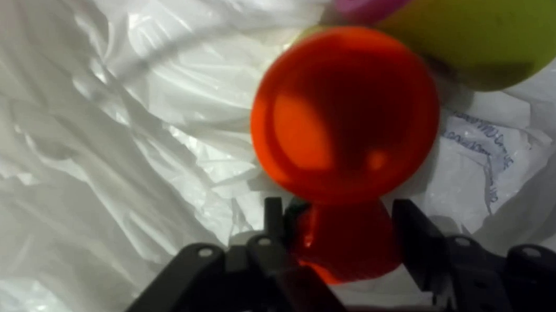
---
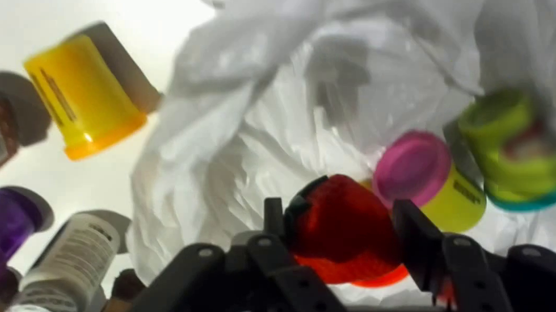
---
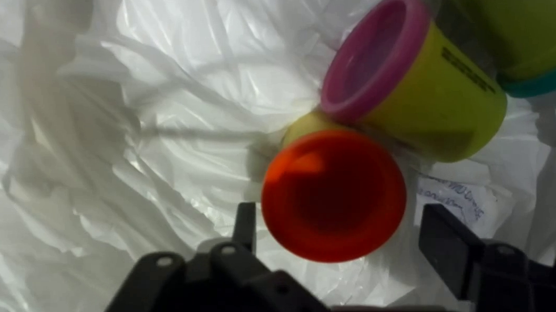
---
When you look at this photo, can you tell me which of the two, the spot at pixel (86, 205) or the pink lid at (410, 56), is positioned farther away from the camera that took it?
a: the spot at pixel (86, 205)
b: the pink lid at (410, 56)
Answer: a
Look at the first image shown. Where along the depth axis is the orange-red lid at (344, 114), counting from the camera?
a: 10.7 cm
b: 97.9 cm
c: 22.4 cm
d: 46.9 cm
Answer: a
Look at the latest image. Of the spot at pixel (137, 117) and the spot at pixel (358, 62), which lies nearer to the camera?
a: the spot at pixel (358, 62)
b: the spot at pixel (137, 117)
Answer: a
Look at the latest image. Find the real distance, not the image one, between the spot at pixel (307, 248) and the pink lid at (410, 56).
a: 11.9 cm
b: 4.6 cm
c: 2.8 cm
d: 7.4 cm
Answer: d
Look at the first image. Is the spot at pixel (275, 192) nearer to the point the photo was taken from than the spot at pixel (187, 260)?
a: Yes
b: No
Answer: b
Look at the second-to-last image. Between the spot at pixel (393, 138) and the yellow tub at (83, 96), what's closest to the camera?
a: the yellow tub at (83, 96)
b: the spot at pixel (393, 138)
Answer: a
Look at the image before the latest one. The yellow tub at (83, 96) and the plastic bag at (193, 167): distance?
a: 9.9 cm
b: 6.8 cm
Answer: b
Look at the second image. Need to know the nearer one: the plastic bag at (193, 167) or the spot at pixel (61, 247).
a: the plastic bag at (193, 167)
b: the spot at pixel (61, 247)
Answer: a
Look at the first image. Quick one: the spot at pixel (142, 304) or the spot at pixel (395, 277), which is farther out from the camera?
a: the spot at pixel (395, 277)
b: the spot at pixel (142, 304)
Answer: a
